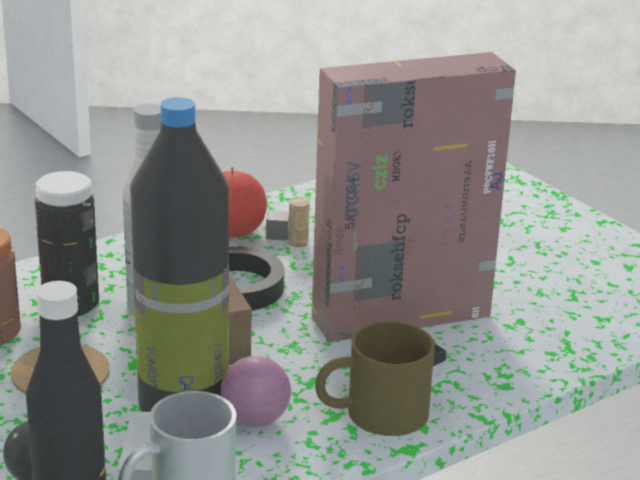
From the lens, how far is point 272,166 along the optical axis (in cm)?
404.7

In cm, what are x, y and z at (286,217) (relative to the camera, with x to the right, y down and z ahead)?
(-4.0, -2.7, 162.1)

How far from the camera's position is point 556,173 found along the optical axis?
406.5cm

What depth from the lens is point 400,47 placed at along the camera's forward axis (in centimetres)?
430.9

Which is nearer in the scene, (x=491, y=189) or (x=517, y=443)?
(x=491, y=189)

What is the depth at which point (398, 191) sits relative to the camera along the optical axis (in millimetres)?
1370

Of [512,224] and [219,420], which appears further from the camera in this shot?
[512,224]

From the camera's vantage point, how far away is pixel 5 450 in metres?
1.19

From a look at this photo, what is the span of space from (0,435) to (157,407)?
199mm

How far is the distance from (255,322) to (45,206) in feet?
0.83

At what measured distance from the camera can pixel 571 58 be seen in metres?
4.32

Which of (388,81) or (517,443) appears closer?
(388,81)

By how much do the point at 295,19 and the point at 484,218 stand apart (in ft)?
9.64

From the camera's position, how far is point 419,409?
1.28 metres

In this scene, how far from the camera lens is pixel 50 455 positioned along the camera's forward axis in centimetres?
108.8

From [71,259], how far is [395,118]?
0.37 meters

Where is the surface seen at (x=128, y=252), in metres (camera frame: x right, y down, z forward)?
(-0.201, 0.013, 1.431)

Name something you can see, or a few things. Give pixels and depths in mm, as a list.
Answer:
- ball (257, 390): 1253 mm
- bottle (64, 395): 1066 mm
